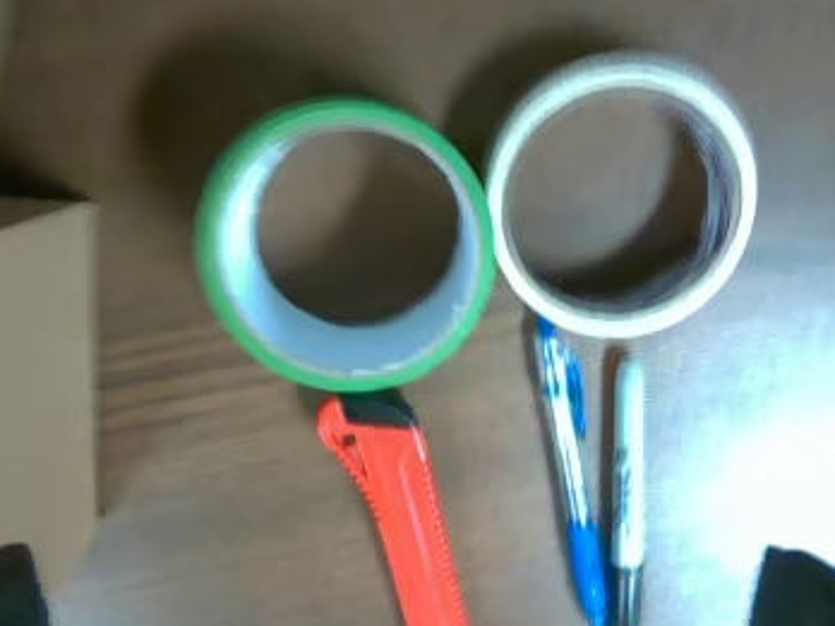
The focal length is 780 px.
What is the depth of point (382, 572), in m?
0.32
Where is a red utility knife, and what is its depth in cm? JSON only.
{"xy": [368, 425], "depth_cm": 29.0}
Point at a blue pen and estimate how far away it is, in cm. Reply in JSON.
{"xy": [553, 353], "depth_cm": 29.4}
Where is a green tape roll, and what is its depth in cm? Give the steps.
Location: (325, 353)
Endpoints: (197, 244), (493, 244)
Size in the image = 493 - 197 = 296 px
Physical size ≈ 9.0 cm
Depth = focal length * physical size / size in the image = 780 * 9.0 / 296 = 23.7 cm
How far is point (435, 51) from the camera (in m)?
0.27
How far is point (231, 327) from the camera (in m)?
0.24
